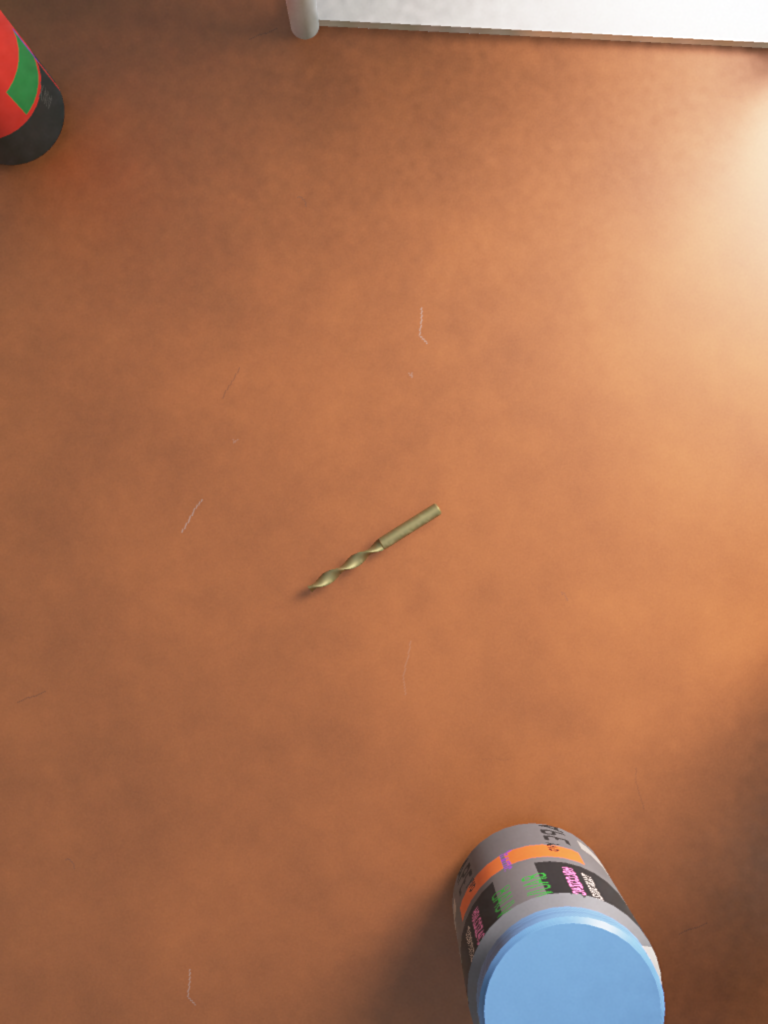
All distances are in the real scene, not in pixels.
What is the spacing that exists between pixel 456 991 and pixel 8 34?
49.4 cm

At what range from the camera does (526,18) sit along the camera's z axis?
0.57m

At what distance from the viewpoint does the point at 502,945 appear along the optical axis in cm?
45.6

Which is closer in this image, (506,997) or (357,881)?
(506,997)

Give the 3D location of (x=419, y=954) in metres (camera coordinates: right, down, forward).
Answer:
(0.018, 0.223, 0.583)

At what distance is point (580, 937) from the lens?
45.3 centimetres

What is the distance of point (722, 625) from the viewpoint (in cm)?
58.2

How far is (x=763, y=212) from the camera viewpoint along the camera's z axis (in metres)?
0.58

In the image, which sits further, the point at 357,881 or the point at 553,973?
the point at 357,881

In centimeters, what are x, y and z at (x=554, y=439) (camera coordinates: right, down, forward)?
(8.6, -3.6, 58.2)

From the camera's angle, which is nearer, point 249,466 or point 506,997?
point 506,997

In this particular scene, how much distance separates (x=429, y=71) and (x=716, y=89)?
144 mm

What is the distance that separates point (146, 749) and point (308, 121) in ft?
1.07

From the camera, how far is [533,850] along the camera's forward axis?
20.96 inches

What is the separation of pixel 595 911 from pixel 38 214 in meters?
0.42

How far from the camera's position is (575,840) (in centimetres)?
56.5

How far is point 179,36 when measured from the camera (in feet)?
1.91

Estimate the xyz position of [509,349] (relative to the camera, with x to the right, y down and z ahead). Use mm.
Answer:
(63, -82, 581)

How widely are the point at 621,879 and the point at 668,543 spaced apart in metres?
0.17

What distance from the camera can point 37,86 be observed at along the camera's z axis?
0.53 m

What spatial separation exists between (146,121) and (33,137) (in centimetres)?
5.8
